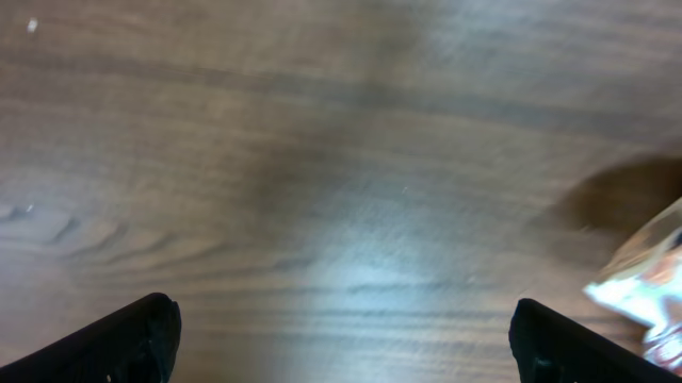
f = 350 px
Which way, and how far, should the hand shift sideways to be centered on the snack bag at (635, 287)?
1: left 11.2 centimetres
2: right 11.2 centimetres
2
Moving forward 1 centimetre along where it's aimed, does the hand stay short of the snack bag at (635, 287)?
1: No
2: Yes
2
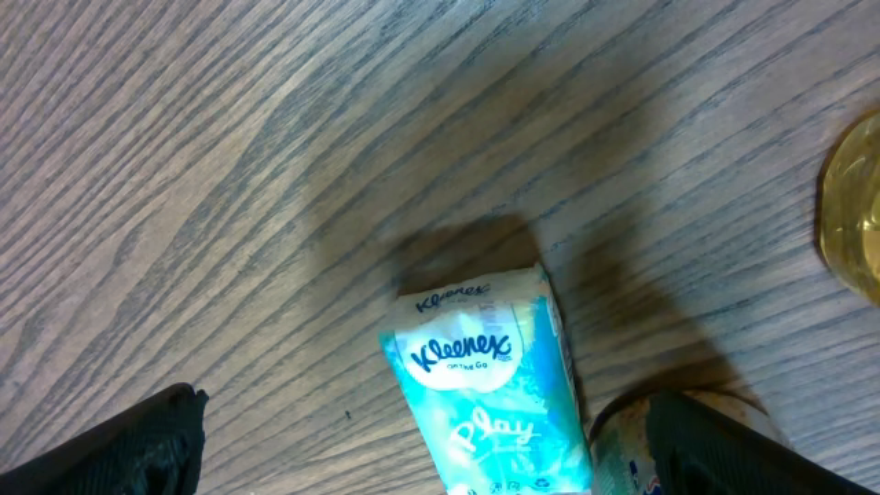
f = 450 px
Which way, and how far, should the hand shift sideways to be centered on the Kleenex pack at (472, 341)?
right 1.0 centimetres
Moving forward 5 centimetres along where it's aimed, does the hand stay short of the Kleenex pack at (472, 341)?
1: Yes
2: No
2
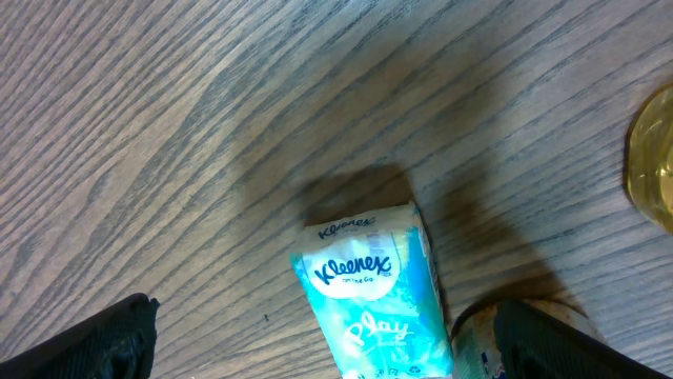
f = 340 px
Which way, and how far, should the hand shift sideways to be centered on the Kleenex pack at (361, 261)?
right 1.0 centimetres
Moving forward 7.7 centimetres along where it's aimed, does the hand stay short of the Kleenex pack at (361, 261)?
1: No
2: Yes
1
